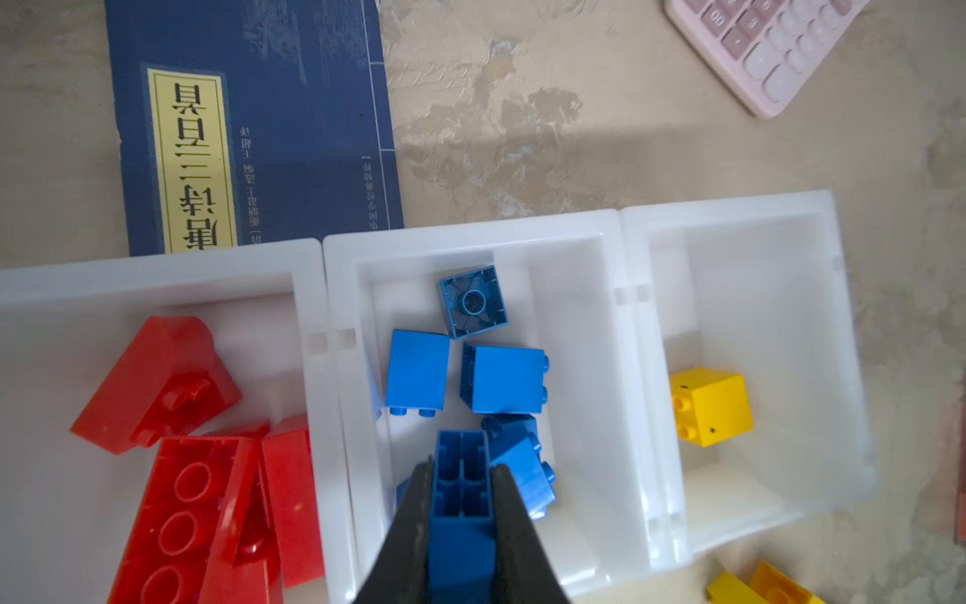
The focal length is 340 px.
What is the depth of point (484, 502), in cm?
8.4
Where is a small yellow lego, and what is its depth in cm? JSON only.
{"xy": [709, 395], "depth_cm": 19.9}
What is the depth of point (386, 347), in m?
0.194
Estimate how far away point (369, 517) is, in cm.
11.7
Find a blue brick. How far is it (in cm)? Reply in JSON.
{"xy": [471, 296], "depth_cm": 18.8}
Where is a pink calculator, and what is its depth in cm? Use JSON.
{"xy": [766, 43], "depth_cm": 24.4}
